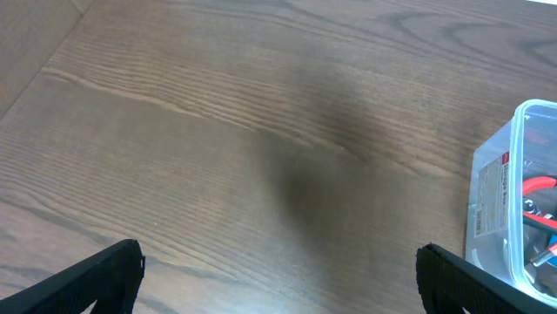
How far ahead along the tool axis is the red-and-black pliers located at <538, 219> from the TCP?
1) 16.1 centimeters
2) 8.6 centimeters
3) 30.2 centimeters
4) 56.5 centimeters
1
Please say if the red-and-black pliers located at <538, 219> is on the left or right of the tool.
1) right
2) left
1
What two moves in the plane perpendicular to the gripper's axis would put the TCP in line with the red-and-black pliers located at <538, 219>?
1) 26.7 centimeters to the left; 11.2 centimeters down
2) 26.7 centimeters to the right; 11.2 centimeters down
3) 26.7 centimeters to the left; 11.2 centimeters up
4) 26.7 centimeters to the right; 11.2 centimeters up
2
